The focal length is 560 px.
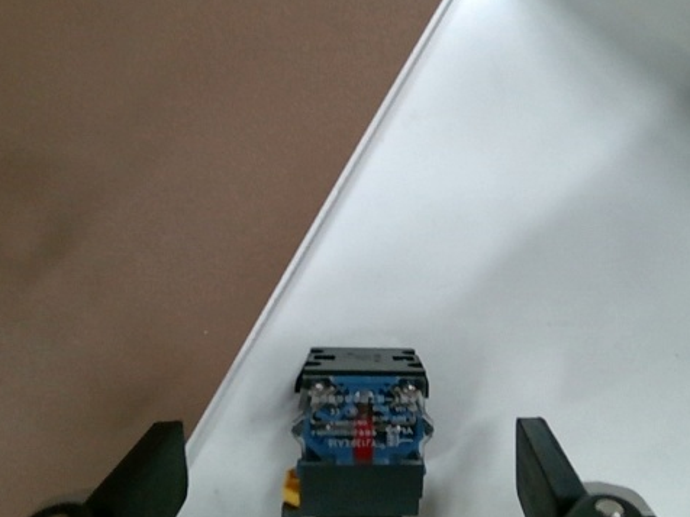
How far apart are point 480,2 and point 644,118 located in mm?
74

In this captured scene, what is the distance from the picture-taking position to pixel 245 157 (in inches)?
9.94

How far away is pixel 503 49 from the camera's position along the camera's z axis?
17.8 cm

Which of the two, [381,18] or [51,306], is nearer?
[381,18]

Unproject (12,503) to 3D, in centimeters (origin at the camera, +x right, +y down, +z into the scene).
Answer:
(-15.3, 11.2, 27.6)

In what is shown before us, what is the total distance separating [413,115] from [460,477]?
13.8 centimetres

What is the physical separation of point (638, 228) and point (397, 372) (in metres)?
0.11

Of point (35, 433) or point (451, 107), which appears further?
point (35, 433)

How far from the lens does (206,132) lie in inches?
9.91

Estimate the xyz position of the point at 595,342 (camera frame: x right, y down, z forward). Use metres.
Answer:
(0.099, 0.033, 0.217)

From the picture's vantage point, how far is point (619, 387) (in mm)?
219

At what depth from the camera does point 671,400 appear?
0.21m

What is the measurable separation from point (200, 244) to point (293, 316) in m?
0.08

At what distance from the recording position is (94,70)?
25.0 cm

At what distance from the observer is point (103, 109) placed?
0.25 meters

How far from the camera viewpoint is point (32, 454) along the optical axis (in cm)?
27.3

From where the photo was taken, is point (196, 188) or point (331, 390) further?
point (196, 188)

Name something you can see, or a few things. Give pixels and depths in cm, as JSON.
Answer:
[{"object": "drawer floor", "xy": [616, 238], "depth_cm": 20.8}, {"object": "button", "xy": [360, 433], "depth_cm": 17.4}]
